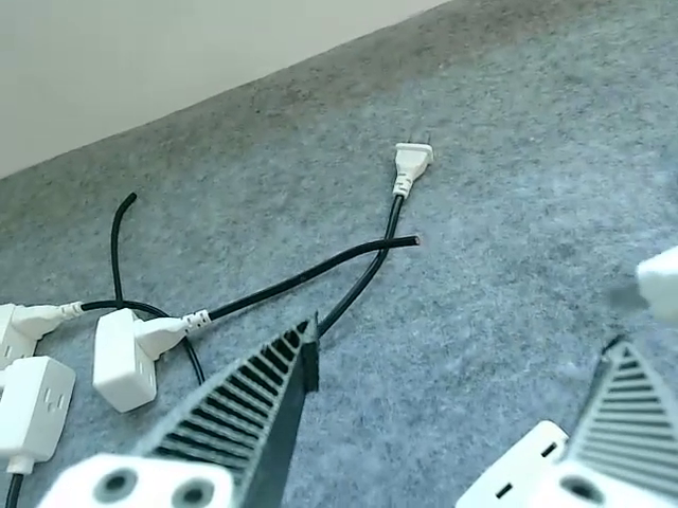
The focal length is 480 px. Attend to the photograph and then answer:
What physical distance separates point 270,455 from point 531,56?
0.35m

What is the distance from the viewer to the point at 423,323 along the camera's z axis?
235 millimetres

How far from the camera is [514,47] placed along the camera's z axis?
1.196 ft

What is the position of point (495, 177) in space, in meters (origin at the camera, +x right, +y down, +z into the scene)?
(0.093, -0.045, 0.284)

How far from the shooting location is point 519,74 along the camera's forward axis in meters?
0.34

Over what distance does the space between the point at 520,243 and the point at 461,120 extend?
0.11 meters

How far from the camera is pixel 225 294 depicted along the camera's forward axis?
0.28 meters

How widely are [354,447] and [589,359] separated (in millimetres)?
107

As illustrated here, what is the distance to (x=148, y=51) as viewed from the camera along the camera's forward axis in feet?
1.34

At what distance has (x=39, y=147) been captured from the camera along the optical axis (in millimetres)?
448

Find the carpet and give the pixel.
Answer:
[487, 212]

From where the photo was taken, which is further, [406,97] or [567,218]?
[406,97]

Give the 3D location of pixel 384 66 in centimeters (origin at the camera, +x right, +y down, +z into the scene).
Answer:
(3.7, -15.3, 39.2)

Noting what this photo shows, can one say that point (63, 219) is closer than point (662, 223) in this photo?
No

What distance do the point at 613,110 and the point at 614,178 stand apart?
2.39 inches

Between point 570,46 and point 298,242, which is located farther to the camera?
point 570,46

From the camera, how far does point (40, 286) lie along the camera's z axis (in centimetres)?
31.9

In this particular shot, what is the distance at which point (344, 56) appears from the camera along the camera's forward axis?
1.363ft
